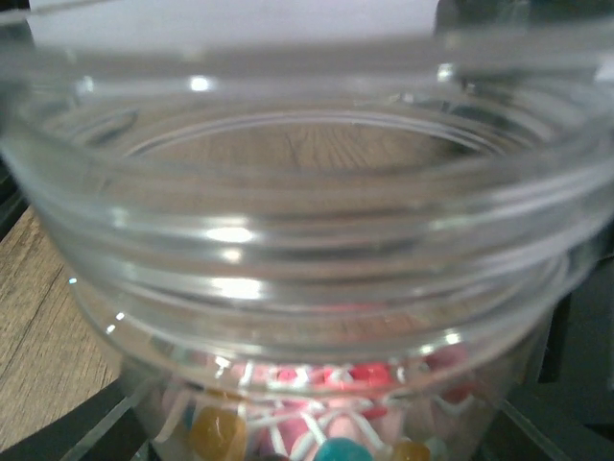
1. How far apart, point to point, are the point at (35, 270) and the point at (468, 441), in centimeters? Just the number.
21.4
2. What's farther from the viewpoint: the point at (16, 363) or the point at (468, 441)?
point at (16, 363)
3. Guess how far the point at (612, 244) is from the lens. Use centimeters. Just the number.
13.0
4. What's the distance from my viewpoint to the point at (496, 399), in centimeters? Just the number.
6.3
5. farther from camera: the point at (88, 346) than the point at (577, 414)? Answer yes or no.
Yes
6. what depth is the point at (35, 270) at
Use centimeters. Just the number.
19.3
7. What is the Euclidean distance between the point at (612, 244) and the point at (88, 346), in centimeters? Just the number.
20.5
